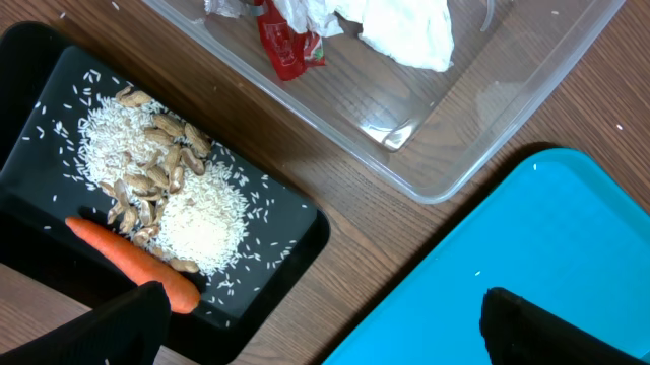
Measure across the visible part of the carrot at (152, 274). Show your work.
True span ≈ 13.1 cm
Edges: (77, 217), (195, 307)
Span in pixels = sqrt((195 - 77)^2 + (307 - 217)^2) = 148 px
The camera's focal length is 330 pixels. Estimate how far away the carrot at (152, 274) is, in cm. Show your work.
Distance from the camera = focal length * true span / span in pixels = 330 * 13.1 / 148 = 29.2 cm
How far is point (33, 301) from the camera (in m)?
0.321
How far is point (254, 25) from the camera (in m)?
0.256
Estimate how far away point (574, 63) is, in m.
0.183
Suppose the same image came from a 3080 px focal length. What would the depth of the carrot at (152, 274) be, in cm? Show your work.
Distance from the camera = focal length * true span / span in pixels = 3080 * 13.1 / 148 = 272.6 cm
